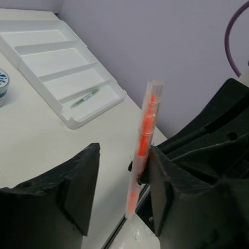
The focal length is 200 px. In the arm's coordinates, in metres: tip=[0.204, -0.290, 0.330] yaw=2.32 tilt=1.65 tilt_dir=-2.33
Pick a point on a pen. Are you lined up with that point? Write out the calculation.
Pen: pixel (143, 140)
Spot straight below the gripper: (15, 246)
Gap right in the picture ≈ 0.000 m
Gap up in the picture ≈ -0.008 m, after correcting for the viewing angle (in raw pixels, the point is above the landing spot)
Picture right, in the arm's axes = (cos(yaw), sin(yaw)) = (cos(2.32), sin(2.32)) = (-0.681, 0.732)
Picture up, in the arm's axes = (-sin(yaw), cos(yaw)) = (-0.732, -0.681)
Move = gap right × picture right + gap up × picture up = 0.000 × (-0.681, 0.732) + (-0.008) × (-0.732, -0.681) = (0.006, 0.005) m
New position = tip + move = (0.204, -0.290) + (0.006, 0.005) = (0.210, -0.285) m
Length of the move = √(0.006² + 0.005²) = 0.008 m
Lined up (within 0.02 m)? 0.008 < 0.02, so yes
